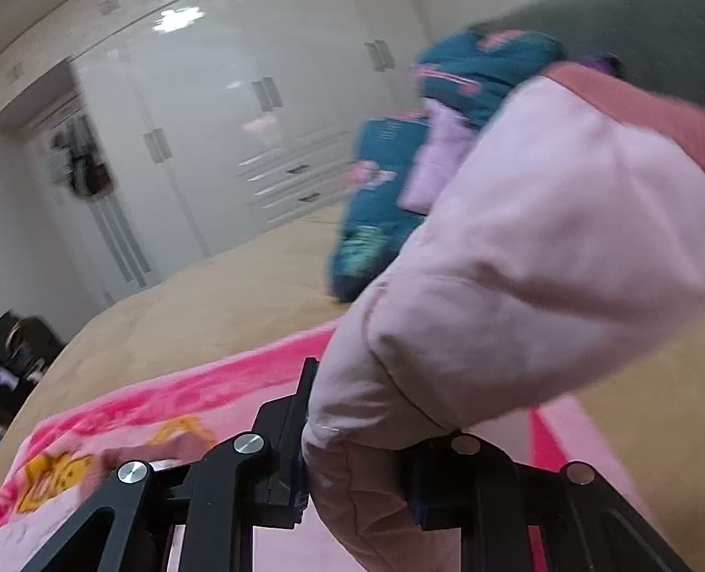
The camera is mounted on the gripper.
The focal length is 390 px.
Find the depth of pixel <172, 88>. That's 6.6 feet.
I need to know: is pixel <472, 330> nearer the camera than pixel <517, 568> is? Nope.
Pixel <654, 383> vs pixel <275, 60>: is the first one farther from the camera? Nope.
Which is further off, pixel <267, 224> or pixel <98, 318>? Looks like pixel <267, 224>.
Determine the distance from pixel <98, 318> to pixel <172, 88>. Roughly 5.0 feet in a straight line.
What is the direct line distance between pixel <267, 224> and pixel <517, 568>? Estimated: 8.4 feet.
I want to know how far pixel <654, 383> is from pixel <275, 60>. roughly 8.2 feet
